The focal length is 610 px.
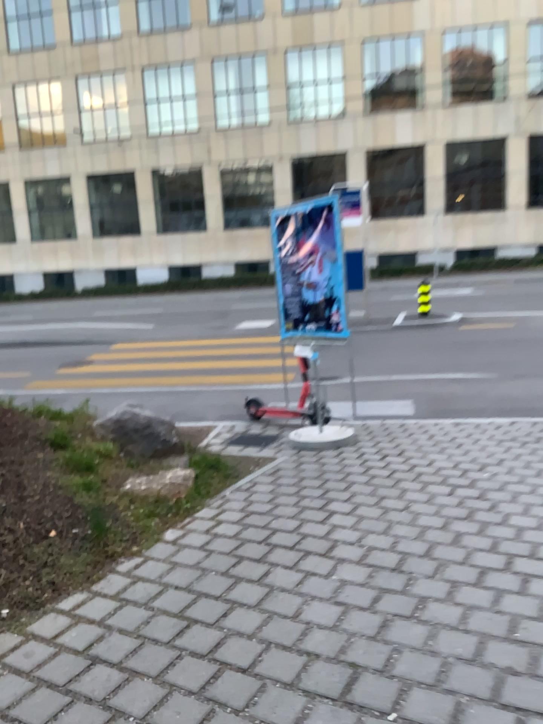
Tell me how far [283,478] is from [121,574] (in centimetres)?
170

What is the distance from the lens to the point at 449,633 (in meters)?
2.52

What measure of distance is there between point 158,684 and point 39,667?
52cm

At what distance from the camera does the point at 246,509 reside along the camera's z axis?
13.0 ft

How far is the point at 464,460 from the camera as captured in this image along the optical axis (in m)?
4.78

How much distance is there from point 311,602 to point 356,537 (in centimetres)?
73

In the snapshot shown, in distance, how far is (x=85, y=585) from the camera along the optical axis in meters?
3.06

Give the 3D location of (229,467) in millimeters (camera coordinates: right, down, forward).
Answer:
(-332, 907, 4898)

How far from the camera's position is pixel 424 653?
2.41 meters

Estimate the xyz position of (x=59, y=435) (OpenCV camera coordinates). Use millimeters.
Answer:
(-1568, 606, 4520)

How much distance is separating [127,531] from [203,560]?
1.76ft

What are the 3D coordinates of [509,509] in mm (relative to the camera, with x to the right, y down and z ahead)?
(1481, 962, 3771)

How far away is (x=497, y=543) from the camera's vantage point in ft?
10.9

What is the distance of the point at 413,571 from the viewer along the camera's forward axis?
3.06 m

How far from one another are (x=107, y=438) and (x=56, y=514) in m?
1.15

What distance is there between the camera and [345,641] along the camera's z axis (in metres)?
2.52

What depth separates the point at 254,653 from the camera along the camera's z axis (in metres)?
2.48
